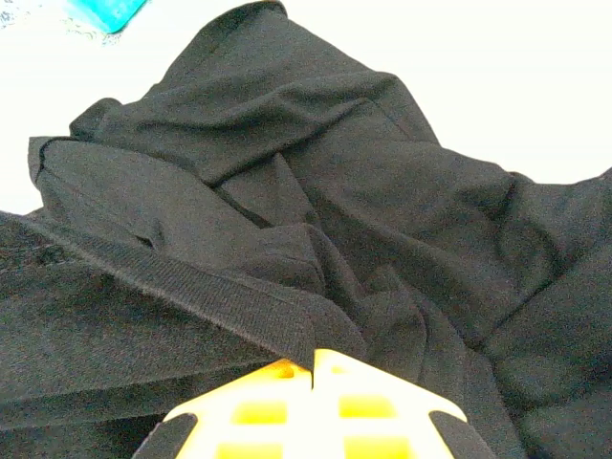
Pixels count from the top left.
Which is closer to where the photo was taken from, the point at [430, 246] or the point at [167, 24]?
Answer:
the point at [430, 246]
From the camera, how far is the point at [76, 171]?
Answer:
325 mm
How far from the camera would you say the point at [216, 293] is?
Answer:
83 mm
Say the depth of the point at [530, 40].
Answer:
298 mm
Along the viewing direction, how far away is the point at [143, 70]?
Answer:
397 mm
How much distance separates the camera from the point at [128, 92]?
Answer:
391 mm
